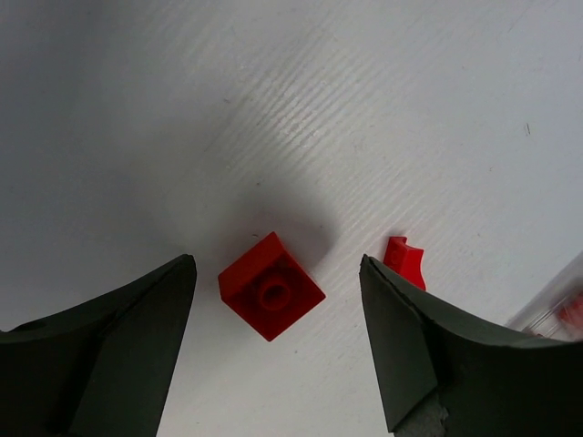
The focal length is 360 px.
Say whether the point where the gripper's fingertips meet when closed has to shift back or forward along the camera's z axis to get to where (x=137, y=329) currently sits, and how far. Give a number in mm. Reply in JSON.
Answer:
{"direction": "back", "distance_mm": 53}

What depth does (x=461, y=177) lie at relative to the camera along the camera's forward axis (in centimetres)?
17.6

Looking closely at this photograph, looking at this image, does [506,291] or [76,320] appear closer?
[76,320]

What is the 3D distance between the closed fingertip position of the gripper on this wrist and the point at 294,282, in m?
0.011

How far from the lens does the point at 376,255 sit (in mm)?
180

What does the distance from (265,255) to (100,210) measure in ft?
0.217

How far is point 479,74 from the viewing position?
0.517 ft

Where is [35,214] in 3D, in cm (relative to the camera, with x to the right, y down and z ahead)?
(-9.4, -0.3, 12.9)

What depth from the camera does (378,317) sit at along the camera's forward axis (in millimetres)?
120

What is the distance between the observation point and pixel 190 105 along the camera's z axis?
0.130 m

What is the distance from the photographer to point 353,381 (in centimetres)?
21.1

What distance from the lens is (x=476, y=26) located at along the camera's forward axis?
0.149 m

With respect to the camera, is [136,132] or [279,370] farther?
[279,370]

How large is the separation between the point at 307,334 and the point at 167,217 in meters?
0.095

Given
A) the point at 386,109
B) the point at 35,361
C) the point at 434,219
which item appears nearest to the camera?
the point at 35,361

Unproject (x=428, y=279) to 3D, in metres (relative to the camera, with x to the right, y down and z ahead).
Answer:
(0.075, 0.031, 0.196)

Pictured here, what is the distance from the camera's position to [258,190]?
15.0 centimetres

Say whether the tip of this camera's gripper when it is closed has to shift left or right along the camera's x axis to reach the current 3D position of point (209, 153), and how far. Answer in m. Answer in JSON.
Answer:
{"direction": "left", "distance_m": 0.026}

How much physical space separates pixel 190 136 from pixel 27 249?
7.5 centimetres

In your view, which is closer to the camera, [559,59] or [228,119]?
[228,119]

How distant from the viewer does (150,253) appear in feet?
0.483

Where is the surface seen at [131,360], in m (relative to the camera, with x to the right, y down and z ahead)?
(-0.042, 0.036, 0.093)

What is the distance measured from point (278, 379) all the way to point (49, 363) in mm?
149

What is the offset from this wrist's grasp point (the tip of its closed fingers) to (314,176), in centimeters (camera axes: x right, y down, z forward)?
(1.6, -3.7, 0.5)

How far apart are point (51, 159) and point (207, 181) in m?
0.054

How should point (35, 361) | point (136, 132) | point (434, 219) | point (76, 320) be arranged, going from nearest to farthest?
point (35, 361)
point (76, 320)
point (136, 132)
point (434, 219)

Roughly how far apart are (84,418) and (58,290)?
8.7 centimetres
